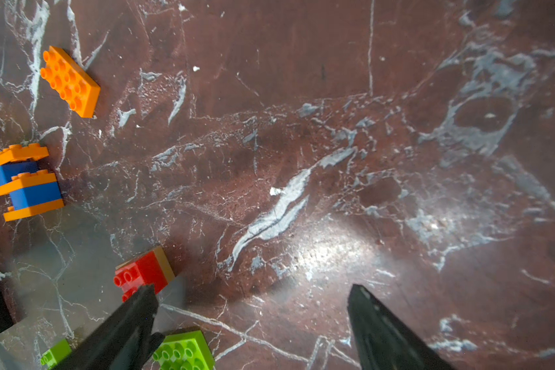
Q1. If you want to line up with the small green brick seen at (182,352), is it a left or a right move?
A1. Left.

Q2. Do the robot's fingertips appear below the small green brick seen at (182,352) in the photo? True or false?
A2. False.

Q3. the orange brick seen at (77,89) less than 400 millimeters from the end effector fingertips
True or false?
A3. True.

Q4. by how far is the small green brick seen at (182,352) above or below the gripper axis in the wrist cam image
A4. 146 millimeters down.

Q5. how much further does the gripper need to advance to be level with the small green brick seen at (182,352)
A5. 50 millimeters.

